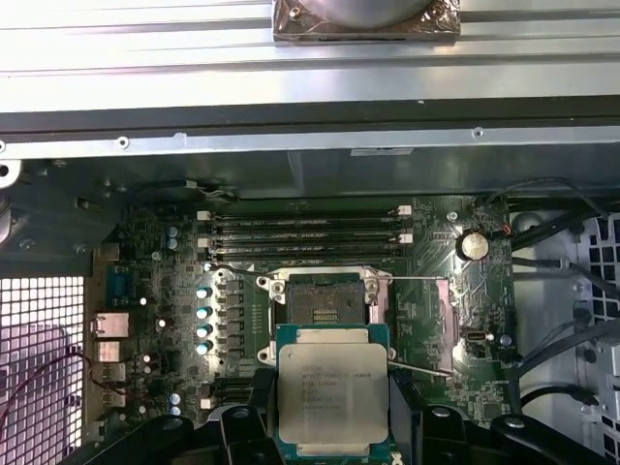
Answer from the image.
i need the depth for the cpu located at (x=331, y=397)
About 0.149m.
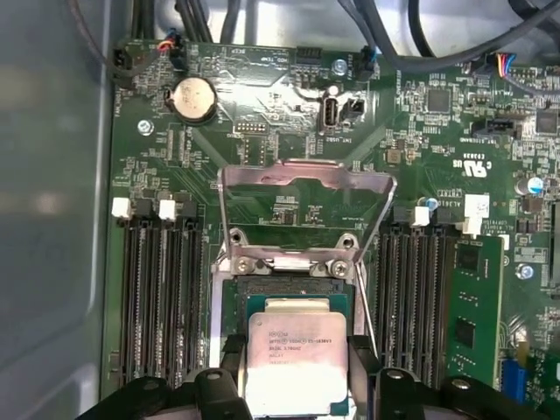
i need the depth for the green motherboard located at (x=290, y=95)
About 0.173m.
